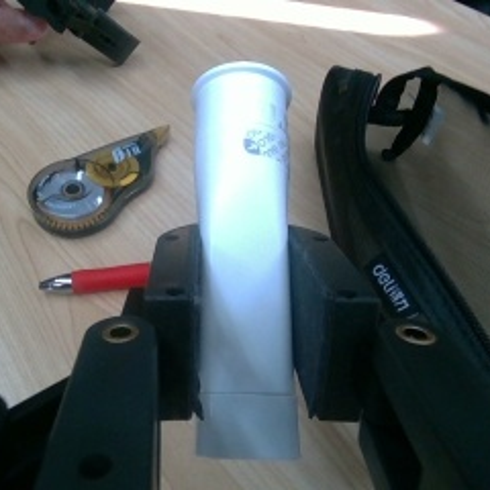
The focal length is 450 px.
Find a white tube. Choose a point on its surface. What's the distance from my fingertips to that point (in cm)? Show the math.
Where the fingertips would meet: pixel (232, 270), depth ≈ 11.2 cm
White tube: pixel (241, 92), depth ≈ 11.6 cm
Ahead = object depth - fingertip depth = 11.6 - 11.2 = 0.4 cm
Right of the fingertips ≈ 0.3 cm
Down from the fingertips ≈ -4.6 cm
Distance = sqrt(ahead^2 + right^2 + down^2) = sqrt(0.4^2 + 0.3^2 + (-4.6)^2) = 4.6 cm
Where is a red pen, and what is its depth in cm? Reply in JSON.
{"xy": [84, 280], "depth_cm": 21.3}
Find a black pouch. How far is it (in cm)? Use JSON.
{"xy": [452, 182], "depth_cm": 28.1}
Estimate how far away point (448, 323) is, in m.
0.140
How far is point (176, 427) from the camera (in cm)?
18.2
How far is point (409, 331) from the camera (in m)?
0.071
